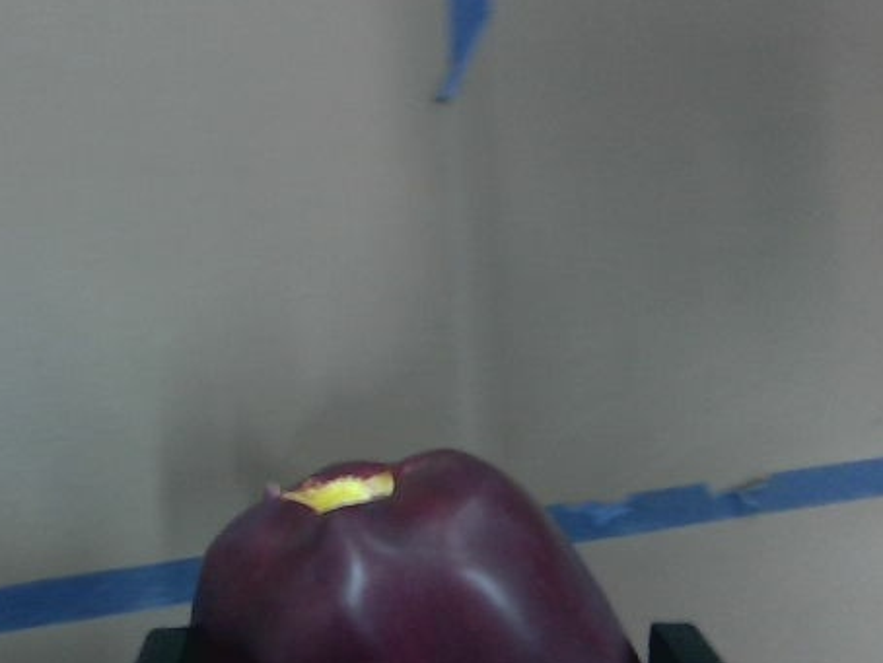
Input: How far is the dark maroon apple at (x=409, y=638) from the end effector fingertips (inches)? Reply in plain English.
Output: The straight-line distance between the gripper tips and the dark maroon apple at (x=409, y=638) is 1.2 inches.
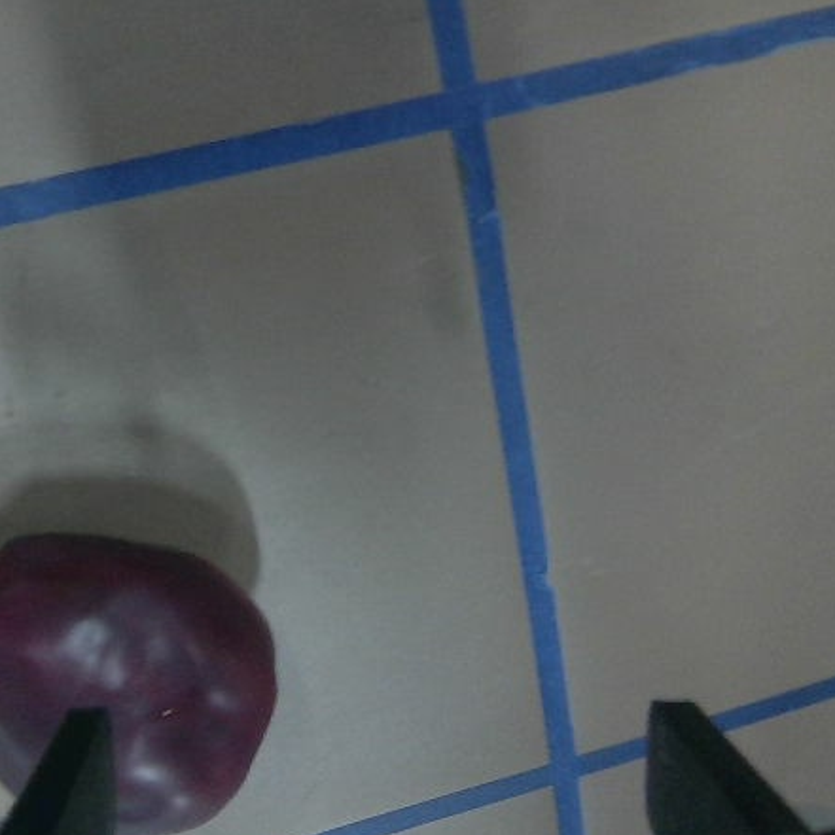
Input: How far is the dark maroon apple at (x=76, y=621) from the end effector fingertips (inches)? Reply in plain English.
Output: The straight-line distance between the gripper tips and the dark maroon apple at (x=76, y=621) is 3.9 inches.
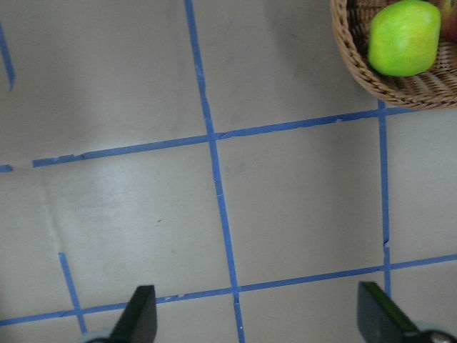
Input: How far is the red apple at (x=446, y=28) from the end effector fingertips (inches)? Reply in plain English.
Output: The straight-line distance between the gripper tips and the red apple at (x=446, y=28) is 15.8 inches.
